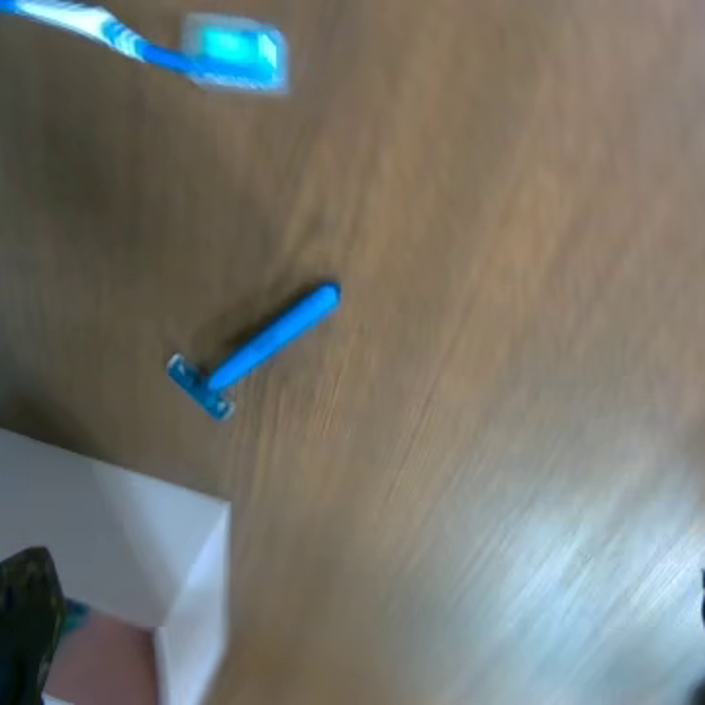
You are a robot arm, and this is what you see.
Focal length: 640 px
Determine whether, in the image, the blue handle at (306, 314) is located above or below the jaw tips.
Above
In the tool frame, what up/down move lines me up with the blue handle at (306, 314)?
1.5 in down
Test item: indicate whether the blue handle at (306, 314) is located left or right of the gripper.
Left
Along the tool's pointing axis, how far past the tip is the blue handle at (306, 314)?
About 8.3 in
